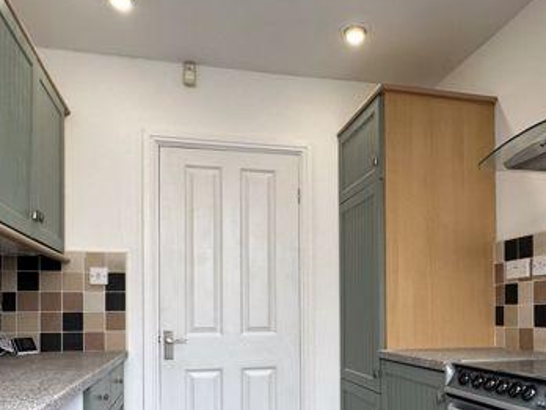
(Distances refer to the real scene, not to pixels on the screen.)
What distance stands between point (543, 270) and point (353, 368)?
3.48ft

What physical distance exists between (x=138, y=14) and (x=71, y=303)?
1.43 m

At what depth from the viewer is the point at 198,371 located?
2820 millimetres

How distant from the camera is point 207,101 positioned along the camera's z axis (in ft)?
10.2

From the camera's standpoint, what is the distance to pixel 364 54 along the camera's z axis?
117 inches

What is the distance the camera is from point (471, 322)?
95.6 inches

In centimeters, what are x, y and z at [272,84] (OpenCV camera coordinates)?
(2, -65, 320)

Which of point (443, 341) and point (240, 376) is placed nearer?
point (443, 341)

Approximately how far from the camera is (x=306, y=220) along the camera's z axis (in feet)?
9.98

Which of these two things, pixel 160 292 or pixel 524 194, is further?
pixel 160 292

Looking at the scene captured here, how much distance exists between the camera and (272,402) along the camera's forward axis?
9.33 ft

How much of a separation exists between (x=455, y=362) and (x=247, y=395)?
57.6 inches

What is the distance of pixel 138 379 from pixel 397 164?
5.62ft

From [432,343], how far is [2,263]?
85.4 inches

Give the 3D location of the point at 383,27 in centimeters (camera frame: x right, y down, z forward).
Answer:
(55, -82, 272)

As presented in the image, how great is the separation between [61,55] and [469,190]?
2210mm

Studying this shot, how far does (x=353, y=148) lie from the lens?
114 inches

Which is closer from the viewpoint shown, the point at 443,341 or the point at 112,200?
the point at 443,341

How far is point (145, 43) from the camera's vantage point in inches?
115

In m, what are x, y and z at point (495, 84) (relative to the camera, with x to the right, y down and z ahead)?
(1.11, -0.57, 2.68)

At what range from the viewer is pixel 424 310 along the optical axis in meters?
2.38
